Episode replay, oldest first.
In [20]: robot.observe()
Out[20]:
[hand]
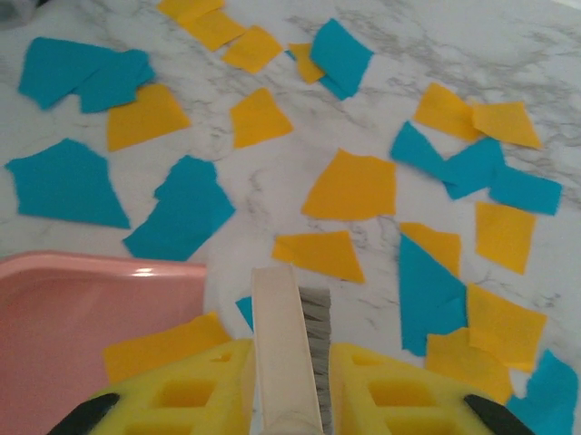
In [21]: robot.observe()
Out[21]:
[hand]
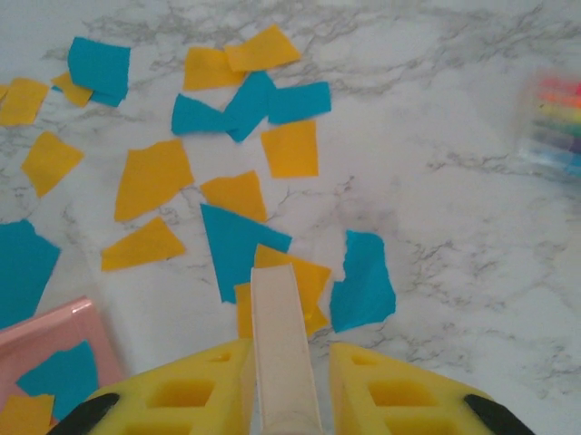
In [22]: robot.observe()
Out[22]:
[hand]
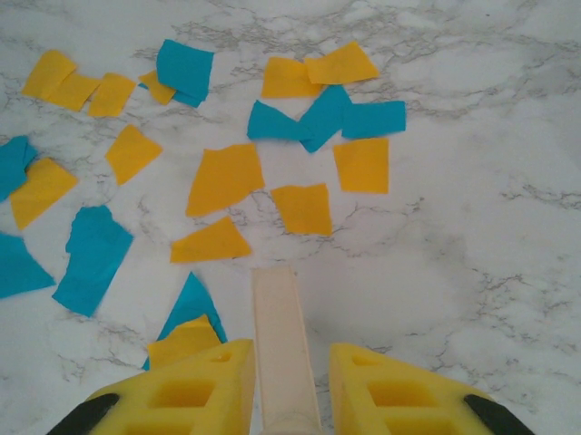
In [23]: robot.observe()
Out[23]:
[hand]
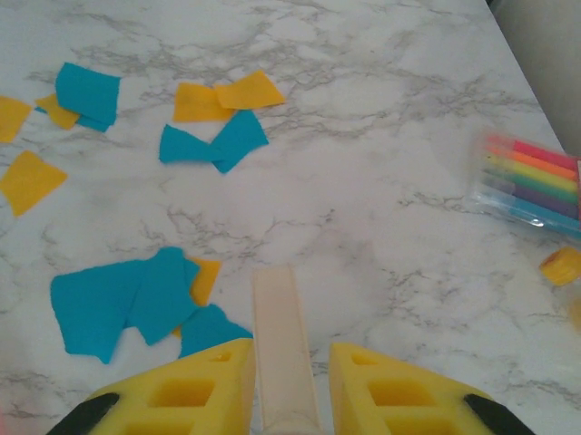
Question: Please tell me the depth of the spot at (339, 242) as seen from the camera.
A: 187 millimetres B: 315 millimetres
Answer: B

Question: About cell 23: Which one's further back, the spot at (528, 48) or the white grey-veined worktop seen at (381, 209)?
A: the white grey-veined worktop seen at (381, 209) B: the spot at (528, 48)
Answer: B

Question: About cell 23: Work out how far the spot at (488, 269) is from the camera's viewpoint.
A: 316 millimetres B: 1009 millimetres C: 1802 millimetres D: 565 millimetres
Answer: A

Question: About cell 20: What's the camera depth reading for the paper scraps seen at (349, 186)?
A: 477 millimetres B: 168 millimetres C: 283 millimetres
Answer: C

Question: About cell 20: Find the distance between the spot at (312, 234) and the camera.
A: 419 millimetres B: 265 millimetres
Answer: B

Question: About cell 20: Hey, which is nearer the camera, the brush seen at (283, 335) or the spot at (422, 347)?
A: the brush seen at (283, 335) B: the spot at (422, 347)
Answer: A

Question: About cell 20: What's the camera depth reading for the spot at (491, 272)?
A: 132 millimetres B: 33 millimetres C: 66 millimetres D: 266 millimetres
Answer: D

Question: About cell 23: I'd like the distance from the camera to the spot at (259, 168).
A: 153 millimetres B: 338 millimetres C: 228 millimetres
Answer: B

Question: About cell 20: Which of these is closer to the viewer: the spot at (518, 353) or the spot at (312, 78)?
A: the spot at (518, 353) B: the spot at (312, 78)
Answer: A

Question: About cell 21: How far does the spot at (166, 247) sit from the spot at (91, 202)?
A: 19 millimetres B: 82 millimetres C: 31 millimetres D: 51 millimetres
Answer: B

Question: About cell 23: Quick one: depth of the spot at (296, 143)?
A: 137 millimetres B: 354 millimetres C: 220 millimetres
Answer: B

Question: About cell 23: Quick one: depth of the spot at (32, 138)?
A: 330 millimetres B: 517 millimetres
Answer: A

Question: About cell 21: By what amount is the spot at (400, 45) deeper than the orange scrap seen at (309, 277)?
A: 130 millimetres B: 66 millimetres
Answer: B

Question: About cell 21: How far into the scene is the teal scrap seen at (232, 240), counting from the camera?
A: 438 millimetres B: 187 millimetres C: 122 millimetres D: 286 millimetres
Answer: D

